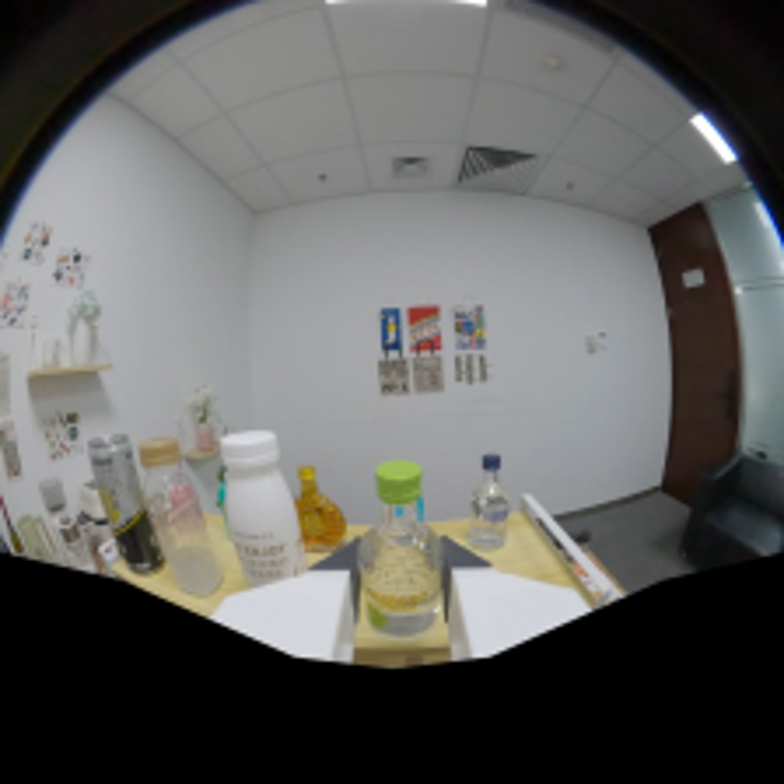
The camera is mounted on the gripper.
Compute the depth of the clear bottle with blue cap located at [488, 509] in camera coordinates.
Along the camera's viewing axis, the clear bottle with blue cap located at [488, 509] is 26.6 cm out.
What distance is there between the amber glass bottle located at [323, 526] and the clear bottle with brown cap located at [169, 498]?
Measured point to point, the amber glass bottle located at [323, 526] and the clear bottle with brown cap located at [169, 498] are 15.6 cm apart.
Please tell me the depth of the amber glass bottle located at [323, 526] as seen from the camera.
From the lens, the amber glass bottle located at [323, 526] is about 28.4 cm away.
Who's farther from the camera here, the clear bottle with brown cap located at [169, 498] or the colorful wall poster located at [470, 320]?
In terms of distance to the camera, between the clear bottle with brown cap located at [169, 498] and the colorful wall poster located at [470, 320] the larger belongs to the colorful wall poster.
